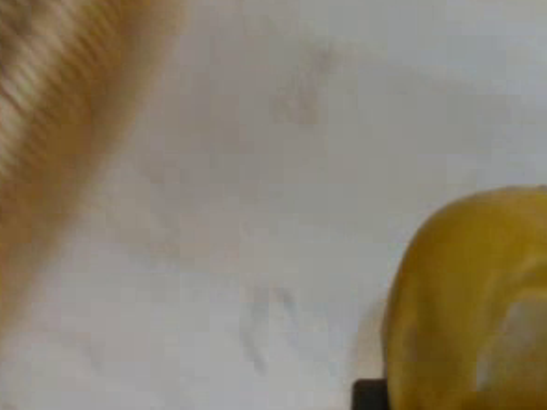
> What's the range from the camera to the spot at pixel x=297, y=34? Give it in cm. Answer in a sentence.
From the viewpoint of this photo, the spot at pixel x=297, y=34 is 33.6 cm away.
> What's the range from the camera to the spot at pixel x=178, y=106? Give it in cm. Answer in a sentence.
From the viewpoint of this photo, the spot at pixel x=178, y=106 is 34.0 cm away.
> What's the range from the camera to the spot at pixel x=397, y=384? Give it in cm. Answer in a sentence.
From the viewpoint of this photo, the spot at pixel x=397, y=384 is 15.6 cm away.
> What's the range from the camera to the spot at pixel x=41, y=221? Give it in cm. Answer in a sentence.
From the viewpoint of this photo, the spot at pixel x=41, y=221 is 34.2 cm away.
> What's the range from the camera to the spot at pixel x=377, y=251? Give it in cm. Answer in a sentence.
From the viewpoint of this photo, the spot at pixel x=377, y=251 is 31.7 cm away.
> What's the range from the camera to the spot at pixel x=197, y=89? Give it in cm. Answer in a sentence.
From the viewpoint of this photo, the spot at pixel x=197, y=89 is 33.9 cm away.
